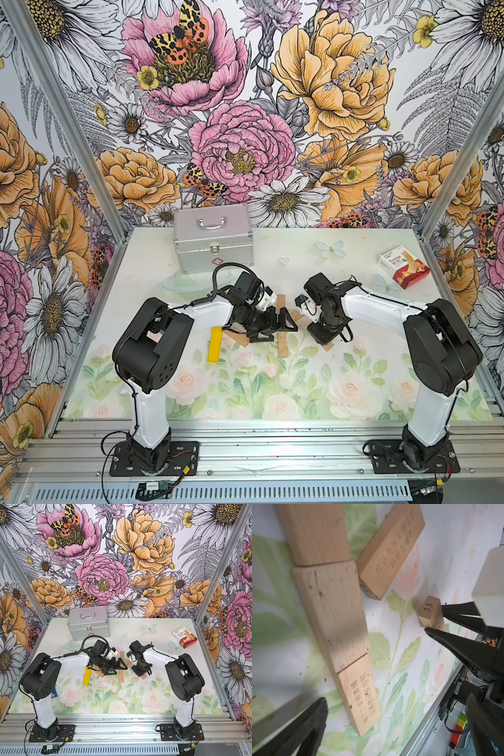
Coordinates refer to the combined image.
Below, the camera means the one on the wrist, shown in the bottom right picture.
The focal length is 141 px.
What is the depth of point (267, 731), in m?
0.082
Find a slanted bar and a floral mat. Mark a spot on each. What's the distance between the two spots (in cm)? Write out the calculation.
Slanted bar: pixel (390, 547), depth ≈ 9.8 cm
Floral mat: pixel (398, 670), depth ≈ 17.1 cm
Offset in the image plane ≈ 10.1 cm
Depth offset = 17.1 − 9.8 = 7.3 cm
Total distance = √(offset in the image plane² + depth offset²) = √(10.1² + 7.3²) = 12.5 cm
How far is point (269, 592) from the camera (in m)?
0.068
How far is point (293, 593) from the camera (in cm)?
7.4
